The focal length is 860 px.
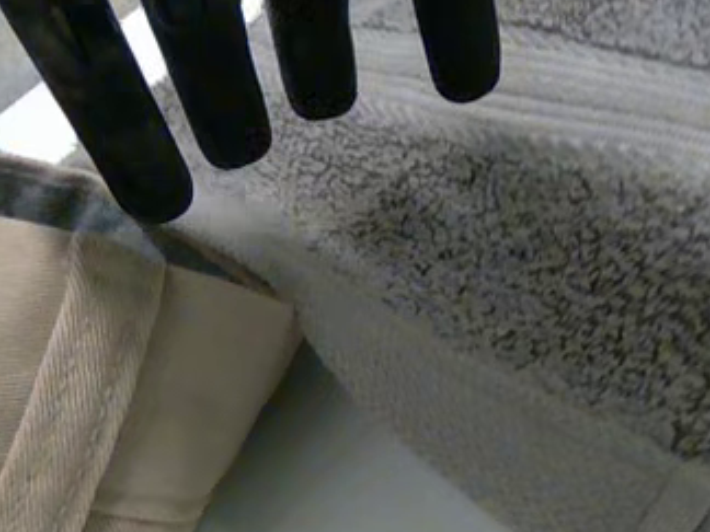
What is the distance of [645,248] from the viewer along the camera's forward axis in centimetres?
14.0

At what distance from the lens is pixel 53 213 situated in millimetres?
210

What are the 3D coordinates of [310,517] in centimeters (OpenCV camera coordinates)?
(-0.7, 4.1, 13.8)

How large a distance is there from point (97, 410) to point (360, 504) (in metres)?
0.043

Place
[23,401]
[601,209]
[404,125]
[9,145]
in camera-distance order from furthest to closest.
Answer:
[9,145] > [404,125] > [601,209] > [23,401]

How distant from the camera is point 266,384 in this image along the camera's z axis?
0.147m

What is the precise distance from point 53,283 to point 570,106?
0.355 feet

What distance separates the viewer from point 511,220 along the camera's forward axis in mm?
162

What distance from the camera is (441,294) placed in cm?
15.7

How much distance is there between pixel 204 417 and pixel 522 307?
0.055 metres

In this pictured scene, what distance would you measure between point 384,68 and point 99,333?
123 millimetres

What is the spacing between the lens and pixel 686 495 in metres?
0.105

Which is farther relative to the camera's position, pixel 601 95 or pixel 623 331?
pixel 601 95

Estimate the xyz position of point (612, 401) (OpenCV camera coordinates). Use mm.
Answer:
(38, 20, 123)

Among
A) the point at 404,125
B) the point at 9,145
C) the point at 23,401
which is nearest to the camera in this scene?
the point at 23,401

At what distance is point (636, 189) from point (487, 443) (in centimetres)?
5.5

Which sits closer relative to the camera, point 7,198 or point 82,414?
point 82,414

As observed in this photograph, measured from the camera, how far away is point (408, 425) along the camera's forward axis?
0.456 feet

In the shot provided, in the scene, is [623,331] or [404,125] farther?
[404,125]

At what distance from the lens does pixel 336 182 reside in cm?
19.8

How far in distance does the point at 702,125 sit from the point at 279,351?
88mm

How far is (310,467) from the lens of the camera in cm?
14.6

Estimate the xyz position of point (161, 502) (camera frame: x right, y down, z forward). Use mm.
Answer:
(-28, 35, 128)
